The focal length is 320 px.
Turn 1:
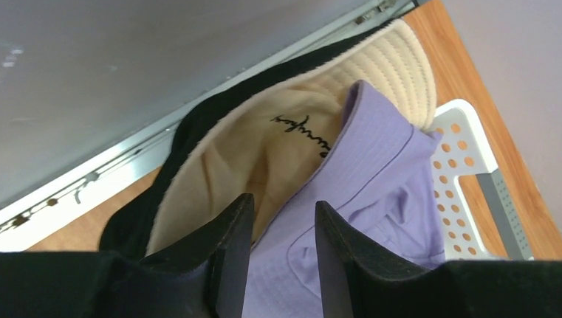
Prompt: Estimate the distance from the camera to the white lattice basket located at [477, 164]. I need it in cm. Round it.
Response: 25cm

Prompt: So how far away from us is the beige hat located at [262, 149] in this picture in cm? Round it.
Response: 16cm

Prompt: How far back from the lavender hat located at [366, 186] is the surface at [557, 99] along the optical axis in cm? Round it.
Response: 13cm

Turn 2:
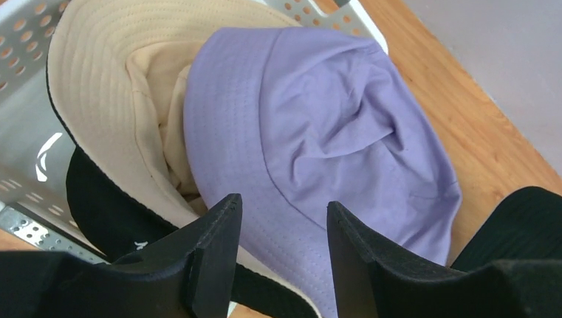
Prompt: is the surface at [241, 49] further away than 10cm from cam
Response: yep

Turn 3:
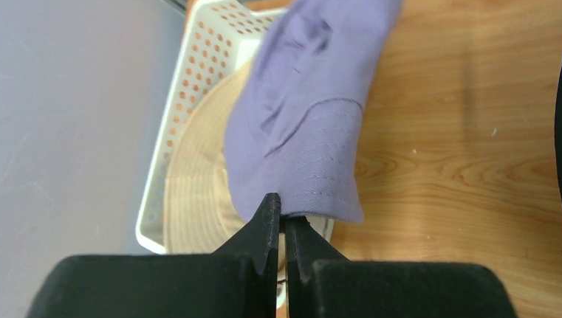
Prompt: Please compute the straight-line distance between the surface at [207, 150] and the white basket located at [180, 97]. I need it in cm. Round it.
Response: 7cm

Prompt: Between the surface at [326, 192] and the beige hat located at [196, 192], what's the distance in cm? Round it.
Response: 25cm

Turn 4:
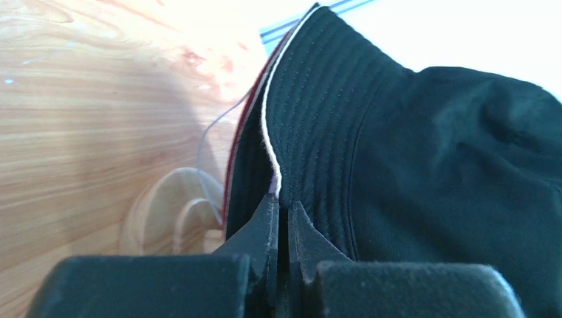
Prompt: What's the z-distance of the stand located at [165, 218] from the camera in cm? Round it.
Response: 26cm

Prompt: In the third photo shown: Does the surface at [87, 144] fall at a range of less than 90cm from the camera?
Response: yep

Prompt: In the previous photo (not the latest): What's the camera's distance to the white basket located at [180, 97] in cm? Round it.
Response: 38cm

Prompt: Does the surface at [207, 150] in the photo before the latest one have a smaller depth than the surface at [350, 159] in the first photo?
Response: nope

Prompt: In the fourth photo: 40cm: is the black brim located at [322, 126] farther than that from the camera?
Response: nope

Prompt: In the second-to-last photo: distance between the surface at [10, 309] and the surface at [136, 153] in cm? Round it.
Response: 24cm

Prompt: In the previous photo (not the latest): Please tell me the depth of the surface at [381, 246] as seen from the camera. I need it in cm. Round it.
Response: 29cm

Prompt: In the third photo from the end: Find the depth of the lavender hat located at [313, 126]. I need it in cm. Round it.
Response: 24cm

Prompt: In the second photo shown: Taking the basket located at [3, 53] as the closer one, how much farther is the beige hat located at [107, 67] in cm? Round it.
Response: 3cm

